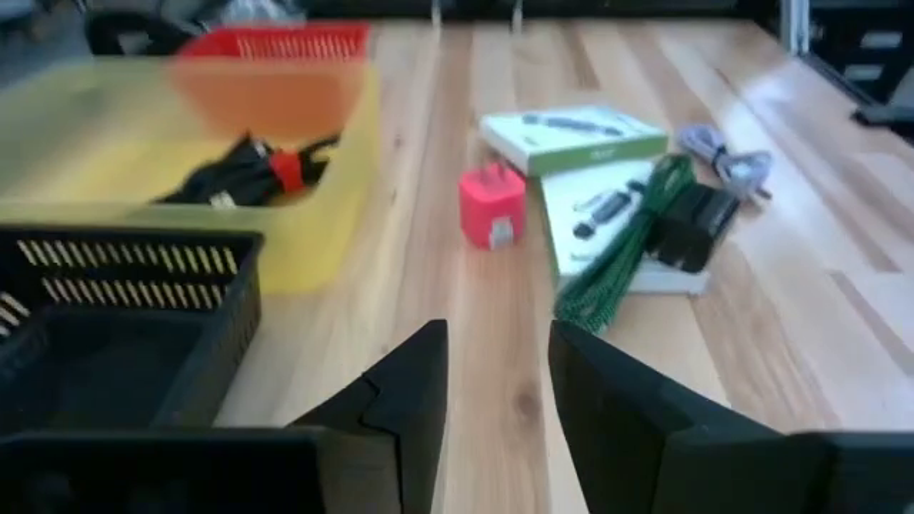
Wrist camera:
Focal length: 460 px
Prompt: Locate the small pink charger plug relative to the gripper fingertips. Express the answer as x, y, z in cm on the camera axes x right, y up, z backward.
Response: (0.9, 5.5, -16.1)

